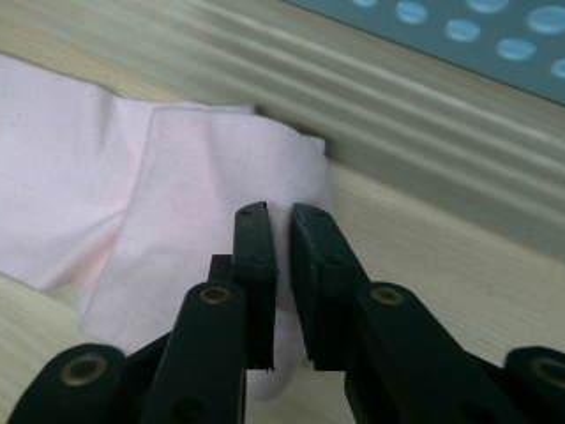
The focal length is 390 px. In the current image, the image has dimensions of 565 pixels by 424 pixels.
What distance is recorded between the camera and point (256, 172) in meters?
0.114

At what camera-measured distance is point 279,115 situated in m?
0.139

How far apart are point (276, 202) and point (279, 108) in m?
0.044

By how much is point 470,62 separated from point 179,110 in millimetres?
95

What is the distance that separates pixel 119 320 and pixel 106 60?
9.9 centimetres

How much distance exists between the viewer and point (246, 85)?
14.0 cm

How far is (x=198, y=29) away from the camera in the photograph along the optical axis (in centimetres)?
14.2

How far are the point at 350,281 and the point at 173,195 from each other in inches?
2.72

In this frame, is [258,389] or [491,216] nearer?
[258,389]

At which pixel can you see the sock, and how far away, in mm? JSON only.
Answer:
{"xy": [32, 177], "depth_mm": 144}

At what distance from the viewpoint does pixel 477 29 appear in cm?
11.0

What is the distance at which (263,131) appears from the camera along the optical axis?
0.369ft

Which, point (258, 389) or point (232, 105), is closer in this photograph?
point (258, 389)

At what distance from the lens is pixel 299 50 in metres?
0.139

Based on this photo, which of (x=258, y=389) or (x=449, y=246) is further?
(x=449, y=246)

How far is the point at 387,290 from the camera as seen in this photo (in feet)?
0.244

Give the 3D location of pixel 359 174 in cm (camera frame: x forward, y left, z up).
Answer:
(13.6, -2.6, 1.3)

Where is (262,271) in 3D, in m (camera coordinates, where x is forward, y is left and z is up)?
(0.077, 0.004, -0.012)
